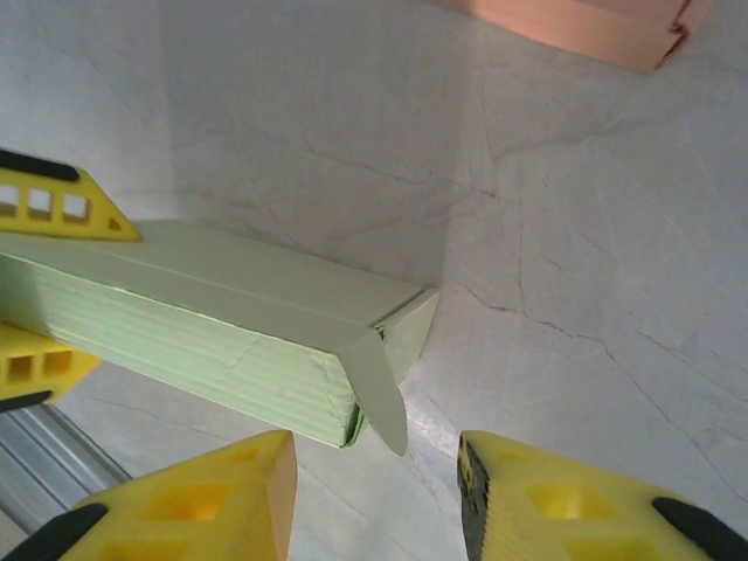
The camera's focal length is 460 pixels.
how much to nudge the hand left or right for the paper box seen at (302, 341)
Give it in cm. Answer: left by 2.0
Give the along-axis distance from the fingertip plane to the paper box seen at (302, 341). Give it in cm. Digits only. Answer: 4.0
